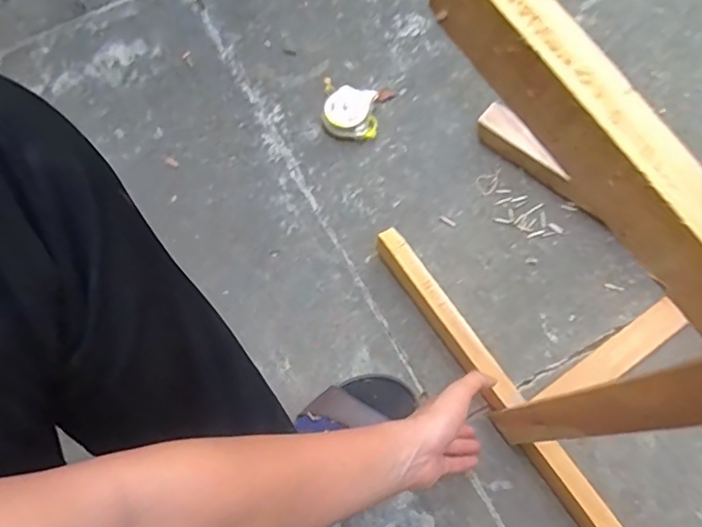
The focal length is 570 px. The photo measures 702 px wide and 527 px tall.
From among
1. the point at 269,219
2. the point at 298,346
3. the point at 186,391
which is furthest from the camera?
the point at 269,219

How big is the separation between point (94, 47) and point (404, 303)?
0.63 metres

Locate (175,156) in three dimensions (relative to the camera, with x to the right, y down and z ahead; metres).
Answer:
(-0.247, -0.150, 0.819)

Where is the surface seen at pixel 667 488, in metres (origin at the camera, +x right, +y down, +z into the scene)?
(0.351, 0.249, 0.615)

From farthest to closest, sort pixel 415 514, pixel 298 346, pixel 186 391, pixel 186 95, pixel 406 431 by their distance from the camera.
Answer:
pixel 186 95, pixel 298 346, pixel 415 514, pixel 406 431, pixel 186 391

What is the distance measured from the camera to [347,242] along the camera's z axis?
2.446ft

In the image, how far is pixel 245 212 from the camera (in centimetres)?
77.4

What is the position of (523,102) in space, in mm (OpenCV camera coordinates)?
(100, -93, 329)

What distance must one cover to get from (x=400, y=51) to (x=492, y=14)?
1.935ft

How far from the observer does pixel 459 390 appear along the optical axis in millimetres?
515

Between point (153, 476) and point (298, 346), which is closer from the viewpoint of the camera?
point (153, 476)

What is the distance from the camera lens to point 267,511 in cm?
34.8

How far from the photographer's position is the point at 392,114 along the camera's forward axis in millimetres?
828

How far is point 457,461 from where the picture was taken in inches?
22.77

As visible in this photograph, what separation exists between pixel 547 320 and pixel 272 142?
1.453 feet

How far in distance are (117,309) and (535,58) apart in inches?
10.36

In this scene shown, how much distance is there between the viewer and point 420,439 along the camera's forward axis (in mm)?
465

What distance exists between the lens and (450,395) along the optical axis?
508mm

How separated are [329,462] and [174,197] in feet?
1.68

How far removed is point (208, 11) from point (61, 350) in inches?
30.78

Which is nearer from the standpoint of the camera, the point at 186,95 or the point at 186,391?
the point at 186,391

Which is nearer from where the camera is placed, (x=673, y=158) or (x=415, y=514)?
(x=673, y=158)

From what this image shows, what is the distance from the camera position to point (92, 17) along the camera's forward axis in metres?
0.92
